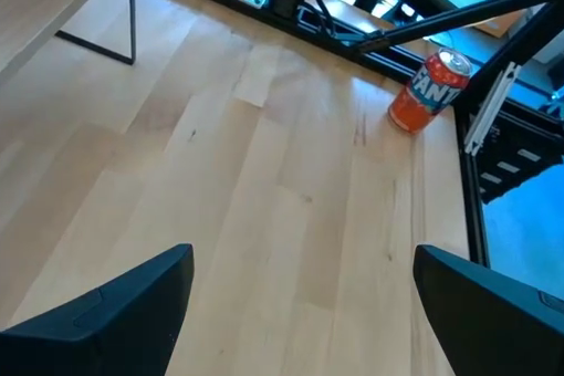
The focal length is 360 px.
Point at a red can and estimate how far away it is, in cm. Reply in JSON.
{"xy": [437, 83], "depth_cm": 48.5}
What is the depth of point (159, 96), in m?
0.453
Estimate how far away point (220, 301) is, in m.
0.352
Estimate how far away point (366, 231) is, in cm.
44.8
